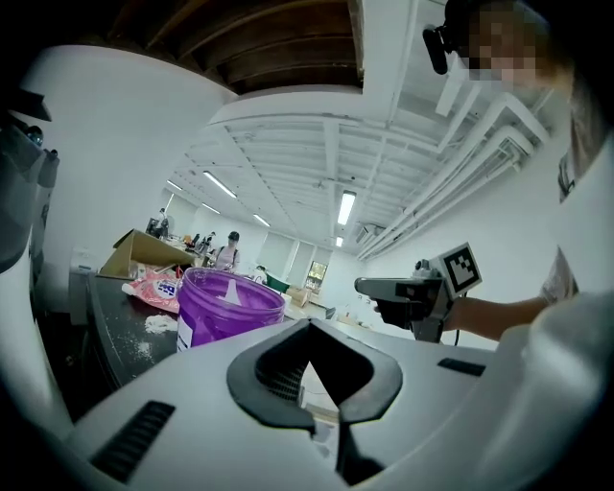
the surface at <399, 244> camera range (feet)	9.3
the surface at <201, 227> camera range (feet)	14.6
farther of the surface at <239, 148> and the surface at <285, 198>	surface at <285, 198>
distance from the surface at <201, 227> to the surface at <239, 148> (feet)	11.8
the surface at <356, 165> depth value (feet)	5.9
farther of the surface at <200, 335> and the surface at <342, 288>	surface at <342, 288>
